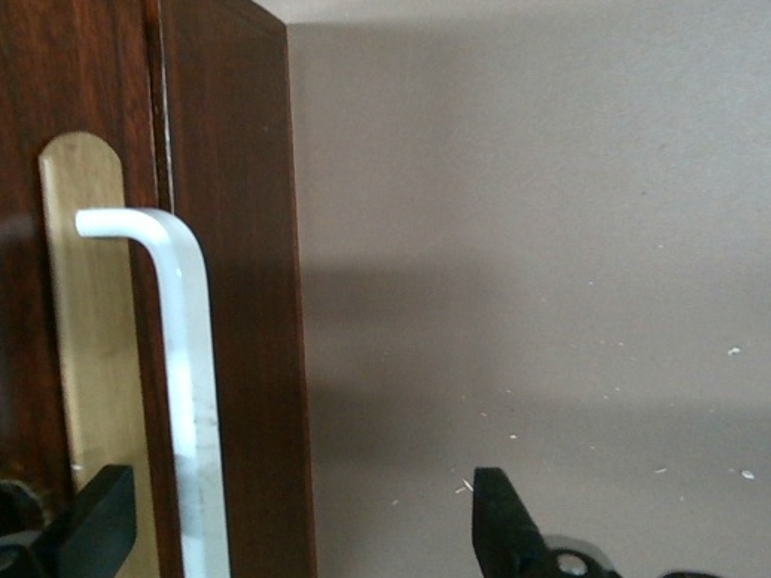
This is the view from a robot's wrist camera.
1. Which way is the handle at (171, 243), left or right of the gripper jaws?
left
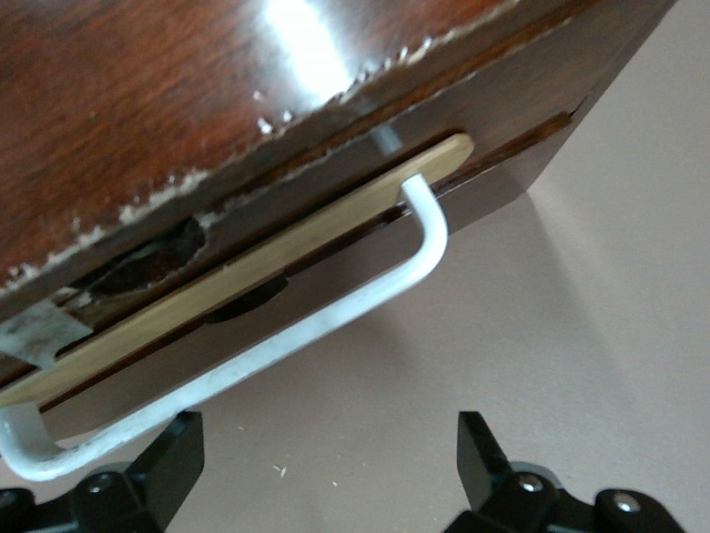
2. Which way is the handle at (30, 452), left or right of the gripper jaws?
left
